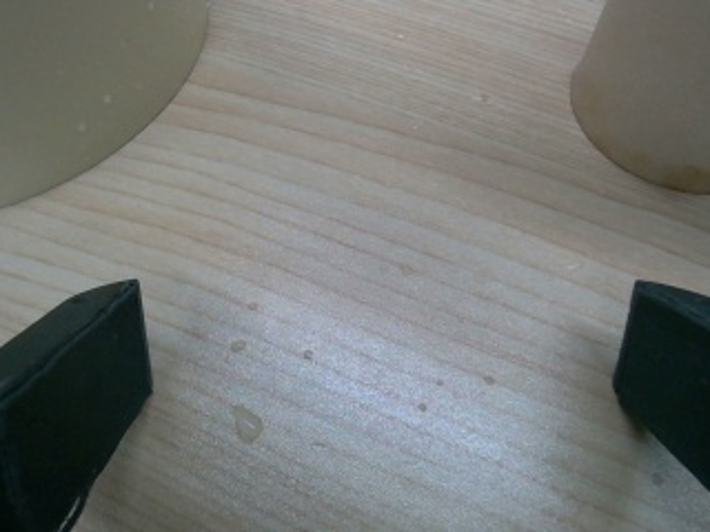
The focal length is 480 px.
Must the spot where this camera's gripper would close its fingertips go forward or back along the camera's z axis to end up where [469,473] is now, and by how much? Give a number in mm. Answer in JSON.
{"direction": "back", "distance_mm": 23}

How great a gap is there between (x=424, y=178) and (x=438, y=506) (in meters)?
0.073

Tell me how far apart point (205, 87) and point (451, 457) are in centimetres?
11.2

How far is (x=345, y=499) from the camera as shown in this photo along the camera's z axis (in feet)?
0.285

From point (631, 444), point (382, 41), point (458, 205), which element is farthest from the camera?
point (382, 41)

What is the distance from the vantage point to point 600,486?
0.089 m

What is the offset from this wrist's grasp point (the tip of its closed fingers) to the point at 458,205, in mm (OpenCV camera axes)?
(20, -21, 3)

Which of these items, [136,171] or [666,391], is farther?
[136,171]

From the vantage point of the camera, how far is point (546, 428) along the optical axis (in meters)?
0.094

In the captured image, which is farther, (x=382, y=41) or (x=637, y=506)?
(x=382, y=41)

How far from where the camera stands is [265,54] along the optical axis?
5.42 inches

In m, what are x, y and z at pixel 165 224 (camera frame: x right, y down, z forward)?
(-0.045, -0.010, 0.112)

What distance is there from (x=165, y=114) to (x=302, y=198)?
0.153 ft

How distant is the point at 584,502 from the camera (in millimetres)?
88

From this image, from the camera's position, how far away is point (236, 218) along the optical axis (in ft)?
0.370

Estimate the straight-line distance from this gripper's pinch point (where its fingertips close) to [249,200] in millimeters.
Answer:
38

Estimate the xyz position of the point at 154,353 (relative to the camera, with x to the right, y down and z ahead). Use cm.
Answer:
(-4.1, 1.8, 9.8)

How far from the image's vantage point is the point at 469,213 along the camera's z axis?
11.5 centimetres

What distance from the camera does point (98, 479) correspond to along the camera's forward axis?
0.086 metres

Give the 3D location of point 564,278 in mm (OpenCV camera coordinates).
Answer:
(46, 3, 108)

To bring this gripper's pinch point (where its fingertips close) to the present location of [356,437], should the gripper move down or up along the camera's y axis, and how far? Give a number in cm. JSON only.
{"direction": "down", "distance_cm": 2.6}

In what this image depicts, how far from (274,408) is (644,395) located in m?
0.065

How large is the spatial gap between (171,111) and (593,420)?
12.3 cm

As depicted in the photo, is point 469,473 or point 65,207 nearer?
point 469,473

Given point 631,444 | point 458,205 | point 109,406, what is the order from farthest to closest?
point 458,205, point 631,444, point 109,406

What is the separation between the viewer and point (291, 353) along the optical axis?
0.099 m
